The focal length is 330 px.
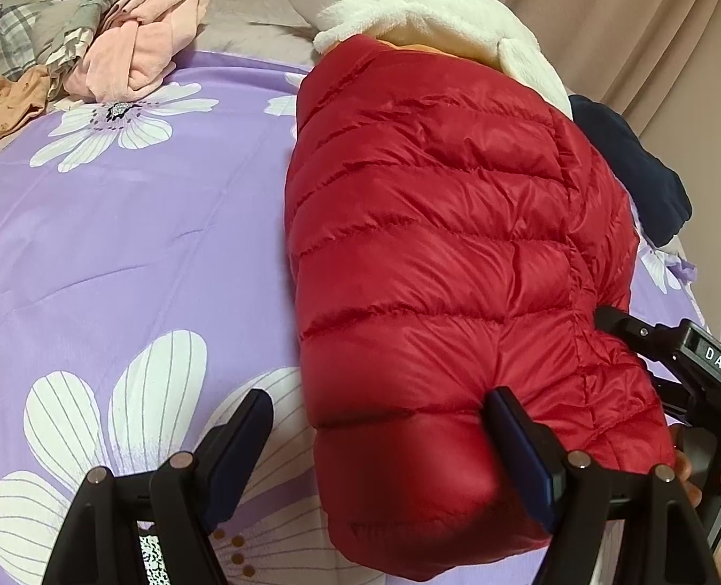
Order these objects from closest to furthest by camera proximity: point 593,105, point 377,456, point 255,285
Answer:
point 377,456
point 255,285
point 593,105

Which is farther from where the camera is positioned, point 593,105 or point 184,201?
point 593,105

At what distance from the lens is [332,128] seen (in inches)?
5.78

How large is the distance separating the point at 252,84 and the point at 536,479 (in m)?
0.51

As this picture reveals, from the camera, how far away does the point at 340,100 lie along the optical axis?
153mm

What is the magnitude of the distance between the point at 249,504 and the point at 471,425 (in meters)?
0.11

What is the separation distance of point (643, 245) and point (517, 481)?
1.965ft

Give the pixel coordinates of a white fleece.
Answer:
(408, 6)

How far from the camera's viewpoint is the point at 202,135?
293 mm

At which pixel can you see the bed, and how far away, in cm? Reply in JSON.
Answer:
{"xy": [113, 257], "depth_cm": 18.7}

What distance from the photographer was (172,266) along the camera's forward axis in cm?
19.7

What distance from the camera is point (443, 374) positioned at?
9.7 centimetres

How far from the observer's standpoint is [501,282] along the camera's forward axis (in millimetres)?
113

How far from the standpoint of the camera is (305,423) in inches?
6.37

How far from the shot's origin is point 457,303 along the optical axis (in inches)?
4.22

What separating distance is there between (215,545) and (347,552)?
0.232 ft

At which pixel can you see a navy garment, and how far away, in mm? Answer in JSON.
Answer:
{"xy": [633, 167], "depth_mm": 409}

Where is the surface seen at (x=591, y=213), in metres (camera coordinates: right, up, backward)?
(0.116, 0.042, -0.134)

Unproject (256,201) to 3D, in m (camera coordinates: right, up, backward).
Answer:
(-0.085, 0.075, -0.253)

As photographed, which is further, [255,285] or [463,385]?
[255,285]
